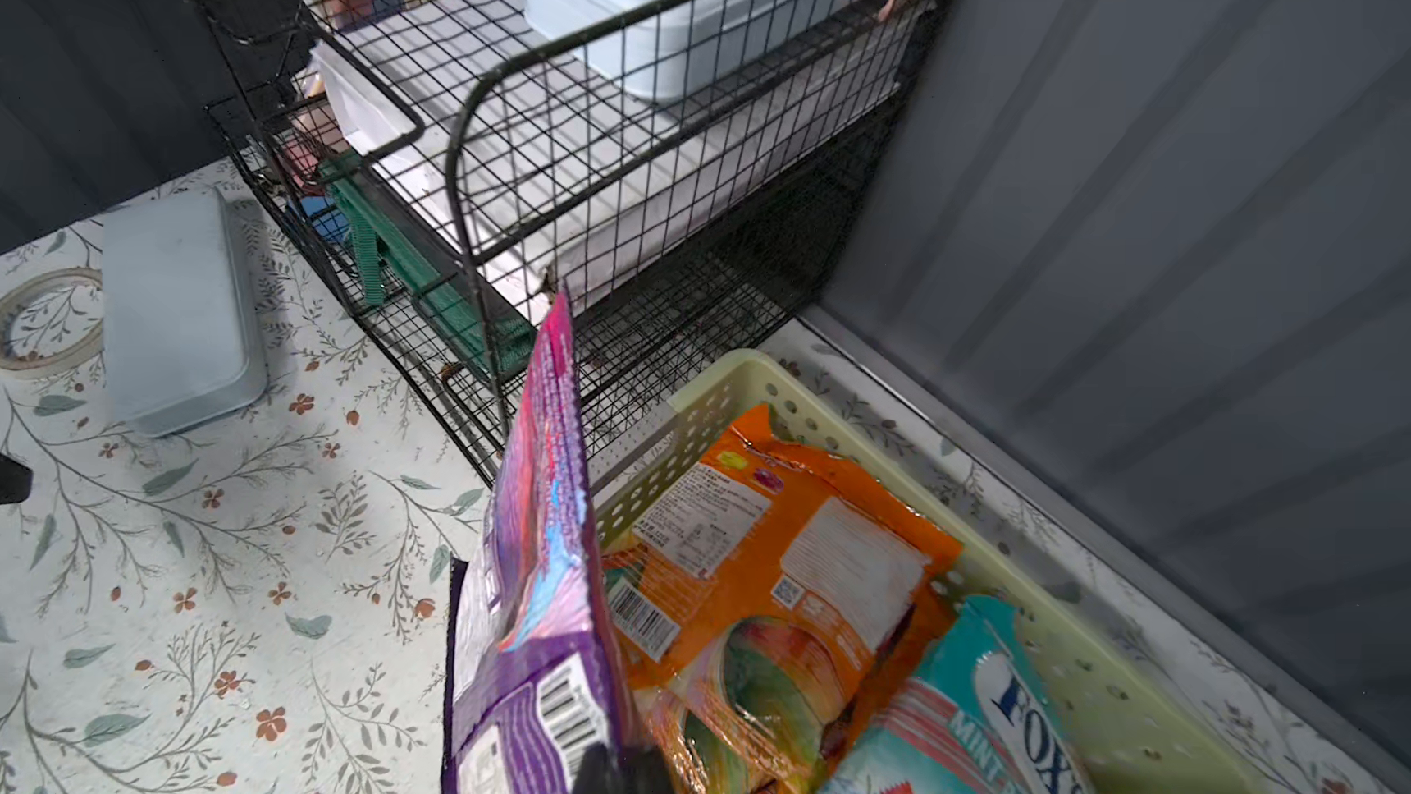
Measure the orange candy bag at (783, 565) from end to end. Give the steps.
Actual size ≈ 14.7 cm
Edges: (683, 705), (857, 464)
Apparent size = sqrt((857 - 683)^2 + (705 - 464)^2) = 297 px
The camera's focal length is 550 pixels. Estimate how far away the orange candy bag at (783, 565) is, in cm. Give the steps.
Distance from the camera = focal length * actual size / apparent size = 550 * 14.7 / 297 = 27.2 cm
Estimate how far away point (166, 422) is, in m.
0.366
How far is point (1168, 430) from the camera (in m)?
0.325
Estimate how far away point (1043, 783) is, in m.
0.235
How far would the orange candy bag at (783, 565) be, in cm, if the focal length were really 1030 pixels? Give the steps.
Distance from the camera = focal length * actual size / apparent size = 1030 * 14.7 / 297 = 51.0 cm
